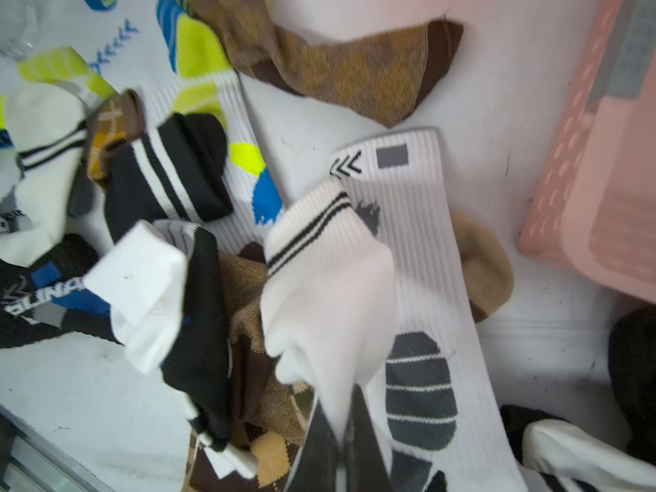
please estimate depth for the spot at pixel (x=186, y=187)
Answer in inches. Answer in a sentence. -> Measured from the camera, the spot at pixel (x=186, y=187) is 8.4 inches away.
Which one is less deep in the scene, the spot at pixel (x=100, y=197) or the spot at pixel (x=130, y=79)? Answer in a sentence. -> When the spot at pixel (x=100, y=197) and the spot at pixel (x=130, y=79) are compared by distance to the camera, the closer is the spot at pixel (x=130, y=79).
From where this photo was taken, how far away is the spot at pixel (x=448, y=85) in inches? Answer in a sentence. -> From where the picture was taken, the spot at pixel (x=448, y=85) is about 7.7 inches away.
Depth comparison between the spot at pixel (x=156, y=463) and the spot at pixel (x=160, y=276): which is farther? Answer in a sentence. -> Given the spot at pixel (x=156, y=463) and the spot at pixel (x=160, y=276), the farther one from the lens is the spot at pixel (x=156, y=463).
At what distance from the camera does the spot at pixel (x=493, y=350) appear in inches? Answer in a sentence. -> The image puts the spot at pixel (x=493, y=350) at a depth of 7.2 inches.
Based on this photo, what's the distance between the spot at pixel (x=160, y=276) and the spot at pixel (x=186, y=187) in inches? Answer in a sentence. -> The distance from the spot at pixel (x=160, y=276) to the spot at pixel (x=186, y=187) is 2.7 inches.
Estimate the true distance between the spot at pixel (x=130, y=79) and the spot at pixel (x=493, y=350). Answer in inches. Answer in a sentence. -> The spot at pixel (x=130, y=79) and the spot at pixel (x=493, y=350) are 13.8 inches apart.
